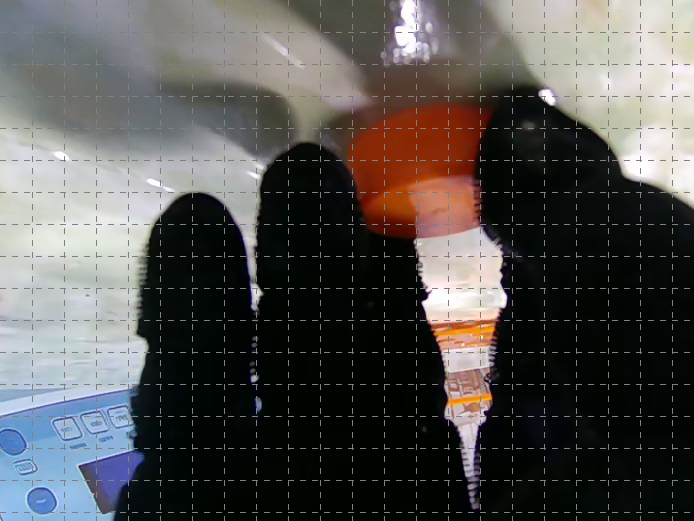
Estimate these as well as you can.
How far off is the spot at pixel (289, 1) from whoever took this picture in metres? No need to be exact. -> 0.06
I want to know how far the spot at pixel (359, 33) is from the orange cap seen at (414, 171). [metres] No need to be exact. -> 0.03
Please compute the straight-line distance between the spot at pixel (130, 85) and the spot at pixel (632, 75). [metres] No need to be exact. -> 0.08
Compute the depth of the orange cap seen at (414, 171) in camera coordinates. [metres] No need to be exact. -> 0.09
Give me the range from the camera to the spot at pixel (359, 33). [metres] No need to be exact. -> 0.07
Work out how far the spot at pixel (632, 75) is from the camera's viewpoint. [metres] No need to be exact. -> 0.08
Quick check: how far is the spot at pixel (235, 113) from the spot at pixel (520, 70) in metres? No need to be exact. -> 0.05
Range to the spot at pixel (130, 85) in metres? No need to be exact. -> 0.07
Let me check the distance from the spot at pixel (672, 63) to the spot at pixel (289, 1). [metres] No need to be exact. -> 0.06
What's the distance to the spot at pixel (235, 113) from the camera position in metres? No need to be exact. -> 0.08
